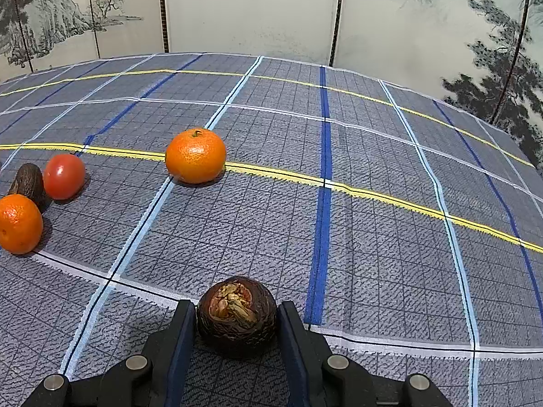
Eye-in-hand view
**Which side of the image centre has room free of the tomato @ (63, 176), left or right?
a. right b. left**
a

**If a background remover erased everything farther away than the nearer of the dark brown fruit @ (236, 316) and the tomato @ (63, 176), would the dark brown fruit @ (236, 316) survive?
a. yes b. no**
a

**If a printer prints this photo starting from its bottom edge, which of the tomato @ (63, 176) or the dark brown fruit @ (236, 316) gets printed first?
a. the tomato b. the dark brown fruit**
b

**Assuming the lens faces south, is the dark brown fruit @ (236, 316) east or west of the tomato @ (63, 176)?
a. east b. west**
b

